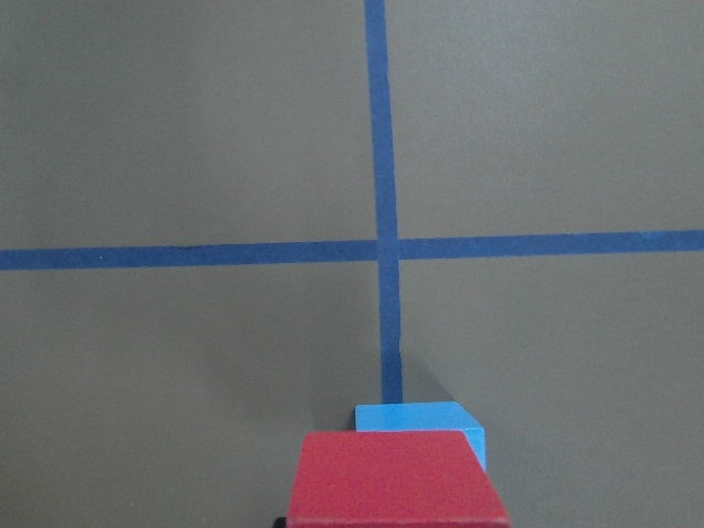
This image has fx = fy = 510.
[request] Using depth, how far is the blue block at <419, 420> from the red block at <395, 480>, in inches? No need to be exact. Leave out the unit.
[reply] 3
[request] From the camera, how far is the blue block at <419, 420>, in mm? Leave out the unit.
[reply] 213
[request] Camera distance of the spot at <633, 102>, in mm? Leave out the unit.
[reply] 248
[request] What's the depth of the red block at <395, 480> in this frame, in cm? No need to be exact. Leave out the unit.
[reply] 14
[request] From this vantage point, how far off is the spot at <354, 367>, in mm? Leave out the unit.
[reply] 240
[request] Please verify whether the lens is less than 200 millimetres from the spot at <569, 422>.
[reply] No.
